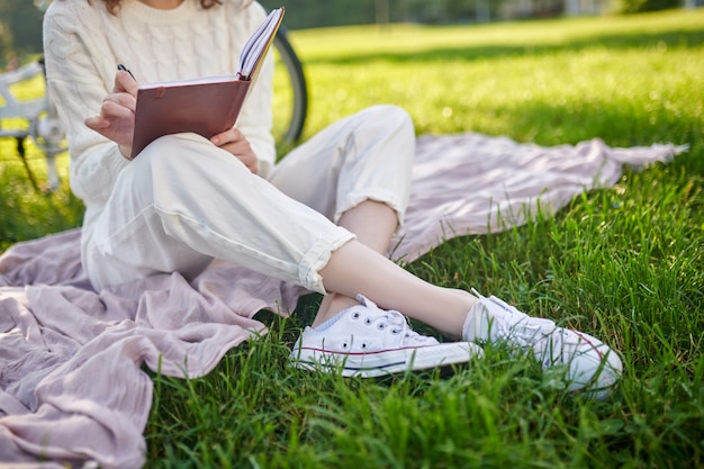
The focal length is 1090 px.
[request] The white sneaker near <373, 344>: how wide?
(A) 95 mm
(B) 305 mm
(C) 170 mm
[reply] (A)
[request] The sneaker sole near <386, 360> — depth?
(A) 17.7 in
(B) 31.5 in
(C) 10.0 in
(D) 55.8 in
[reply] (D)
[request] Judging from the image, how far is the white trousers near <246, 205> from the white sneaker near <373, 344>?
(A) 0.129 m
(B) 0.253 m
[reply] (B)
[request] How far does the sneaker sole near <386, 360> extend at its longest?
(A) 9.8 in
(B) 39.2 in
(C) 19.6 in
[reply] (A)
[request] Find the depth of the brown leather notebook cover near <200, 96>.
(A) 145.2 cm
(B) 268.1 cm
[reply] (A)
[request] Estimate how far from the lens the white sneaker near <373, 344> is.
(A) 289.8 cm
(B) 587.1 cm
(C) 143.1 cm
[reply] (C)
